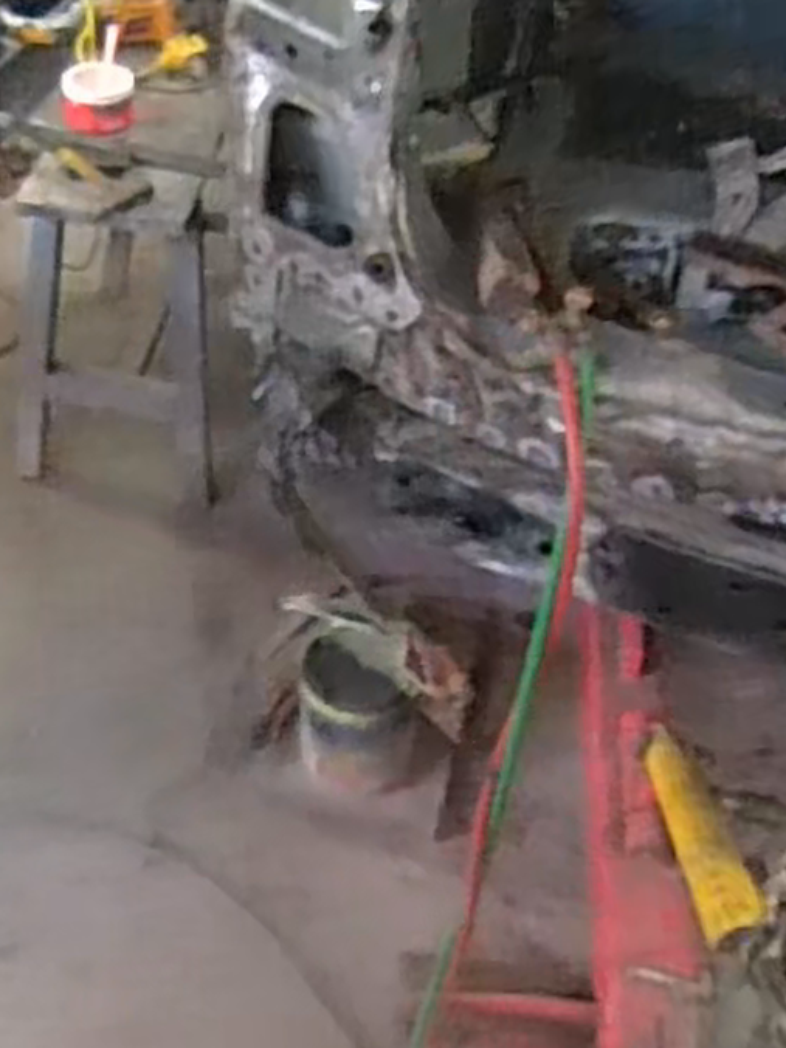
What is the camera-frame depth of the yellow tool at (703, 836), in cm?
122.7
